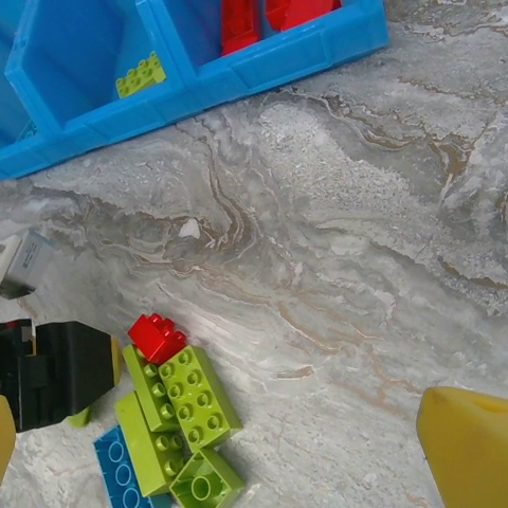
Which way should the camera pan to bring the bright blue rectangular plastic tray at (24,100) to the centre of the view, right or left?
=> Left.
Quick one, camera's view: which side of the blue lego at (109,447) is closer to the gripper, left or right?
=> Right.
